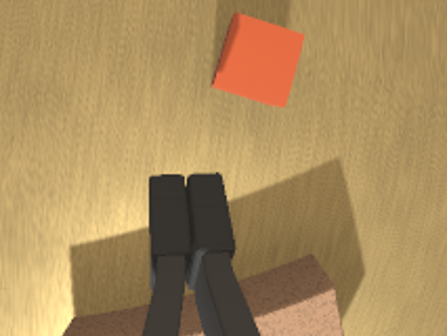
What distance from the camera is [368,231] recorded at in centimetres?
18.5

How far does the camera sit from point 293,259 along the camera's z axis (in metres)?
0.184

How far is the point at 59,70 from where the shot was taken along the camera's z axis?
0.156m

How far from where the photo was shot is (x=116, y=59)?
6.20 inches

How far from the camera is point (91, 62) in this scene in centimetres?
15.7

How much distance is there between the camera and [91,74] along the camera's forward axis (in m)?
0.158

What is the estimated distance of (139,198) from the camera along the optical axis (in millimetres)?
171

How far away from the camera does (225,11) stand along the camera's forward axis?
15.7cm

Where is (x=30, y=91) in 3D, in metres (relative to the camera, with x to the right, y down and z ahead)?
(-0.095, -0.035, 0.157)

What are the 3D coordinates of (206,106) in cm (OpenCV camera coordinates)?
(-0.8, -2.8, 16.5)

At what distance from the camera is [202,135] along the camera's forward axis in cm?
16.8
